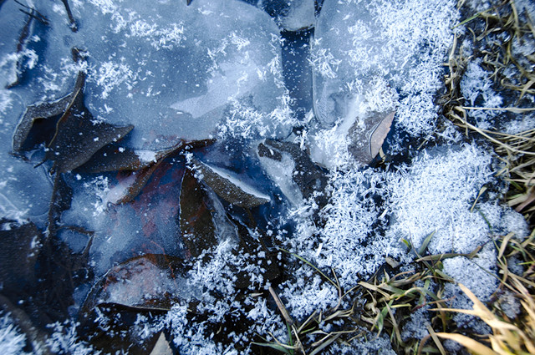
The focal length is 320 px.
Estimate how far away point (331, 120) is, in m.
0.197
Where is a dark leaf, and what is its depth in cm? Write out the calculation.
Location: (134, 164)
Edge pixels: (80, 169), (212, 141)
Span in the image = sqrt((212 - 80)**2 + (169 - 141)**2) = 135 px
Physical span ~ 8.0 cm
Distance = focal length * physical span / span in the image = 320 * 8.0 / 135 = 19.0 cm
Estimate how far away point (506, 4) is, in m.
0.188
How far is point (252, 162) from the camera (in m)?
0.197
